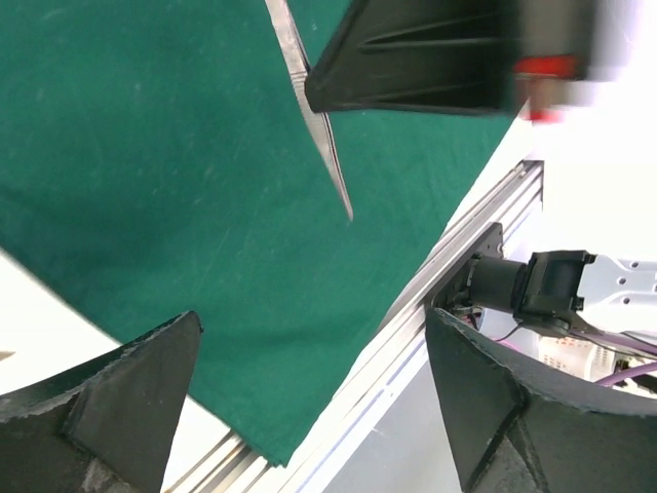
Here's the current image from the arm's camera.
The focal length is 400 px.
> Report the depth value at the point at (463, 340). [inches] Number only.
4
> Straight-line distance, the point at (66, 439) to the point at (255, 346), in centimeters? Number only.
19
